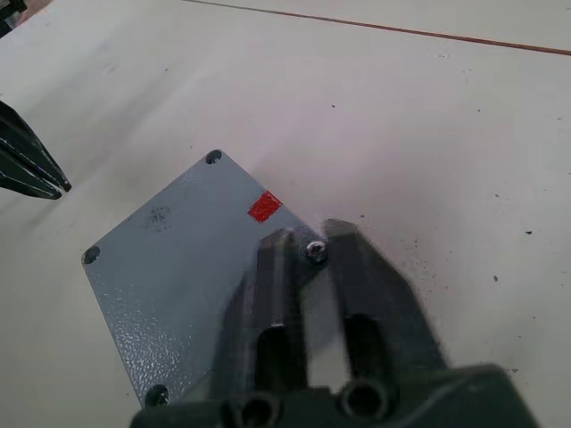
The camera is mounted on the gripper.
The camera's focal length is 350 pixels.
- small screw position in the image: (314, 251)
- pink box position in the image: No pink box in this image.
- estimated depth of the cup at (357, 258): Not in this picture.
